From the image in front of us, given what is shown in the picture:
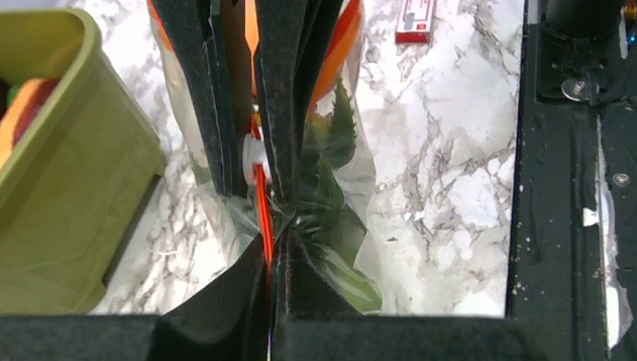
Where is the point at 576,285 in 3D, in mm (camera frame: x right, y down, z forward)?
(192, 78, 332)

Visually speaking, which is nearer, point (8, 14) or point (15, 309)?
point (15, 309)

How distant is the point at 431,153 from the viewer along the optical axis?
1.379 ft

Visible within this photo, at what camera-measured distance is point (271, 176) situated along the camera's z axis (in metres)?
0.127

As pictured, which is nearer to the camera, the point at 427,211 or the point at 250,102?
the point at 250,102

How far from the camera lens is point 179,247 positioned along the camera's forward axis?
1.383ft

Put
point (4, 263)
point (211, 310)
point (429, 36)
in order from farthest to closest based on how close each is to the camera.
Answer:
point (429, 36) → point (4, 263) → point (211, 310)

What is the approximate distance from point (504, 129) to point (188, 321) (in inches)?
15.88

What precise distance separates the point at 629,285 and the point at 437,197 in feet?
0.495

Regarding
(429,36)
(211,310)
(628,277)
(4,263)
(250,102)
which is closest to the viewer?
(211,310)

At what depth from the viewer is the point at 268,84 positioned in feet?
0.353

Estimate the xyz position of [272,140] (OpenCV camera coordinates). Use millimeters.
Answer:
(-13, -11, 117)

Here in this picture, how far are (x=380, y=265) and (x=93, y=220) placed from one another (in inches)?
10.00

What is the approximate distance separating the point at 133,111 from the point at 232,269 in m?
0.360

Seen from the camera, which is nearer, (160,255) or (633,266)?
(633,266)

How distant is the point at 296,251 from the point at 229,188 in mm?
27

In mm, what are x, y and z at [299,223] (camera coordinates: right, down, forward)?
(-7, 15, 152)

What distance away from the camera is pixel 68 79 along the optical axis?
0.322 metres

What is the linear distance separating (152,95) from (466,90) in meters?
0.378

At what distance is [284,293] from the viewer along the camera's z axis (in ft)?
0.293

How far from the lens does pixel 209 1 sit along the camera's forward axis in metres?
0.100

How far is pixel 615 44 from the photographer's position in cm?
43.4

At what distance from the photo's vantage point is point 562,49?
441 millimetres
